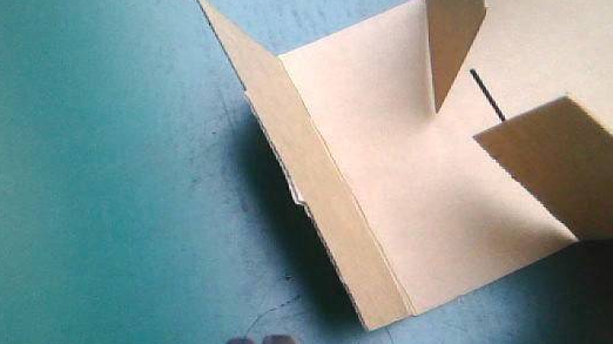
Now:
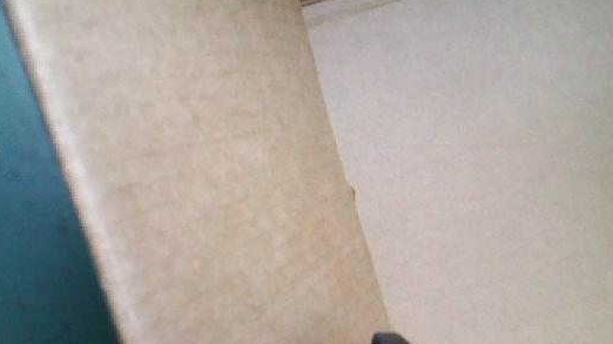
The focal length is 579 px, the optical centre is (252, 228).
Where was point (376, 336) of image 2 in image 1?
on the gripper
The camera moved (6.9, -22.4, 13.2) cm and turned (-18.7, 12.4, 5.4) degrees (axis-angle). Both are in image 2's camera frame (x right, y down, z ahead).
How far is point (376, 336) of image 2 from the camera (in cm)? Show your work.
Same point in image 1: it moves with the camera, so can't triangulate
Depth ≈ 11.5 cm
